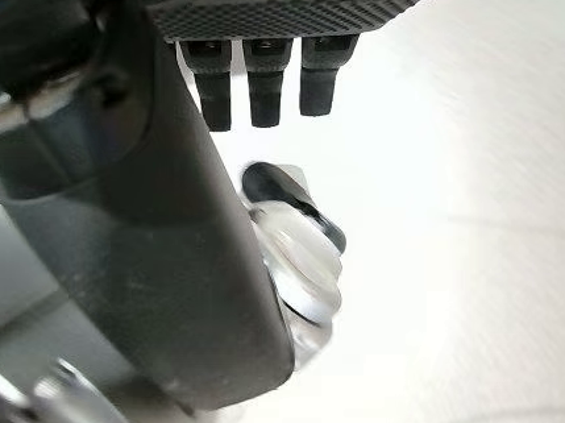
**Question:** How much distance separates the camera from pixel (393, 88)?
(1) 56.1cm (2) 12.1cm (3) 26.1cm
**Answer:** (1)

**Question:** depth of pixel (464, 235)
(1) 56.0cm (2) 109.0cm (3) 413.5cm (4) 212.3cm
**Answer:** (1)

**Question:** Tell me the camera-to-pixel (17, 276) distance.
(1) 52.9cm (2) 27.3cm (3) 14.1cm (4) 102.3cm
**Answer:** (3)

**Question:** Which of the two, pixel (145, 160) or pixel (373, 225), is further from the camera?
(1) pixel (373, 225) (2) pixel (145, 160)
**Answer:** (1)

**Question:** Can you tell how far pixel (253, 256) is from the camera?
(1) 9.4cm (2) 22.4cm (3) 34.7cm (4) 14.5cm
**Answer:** (1)

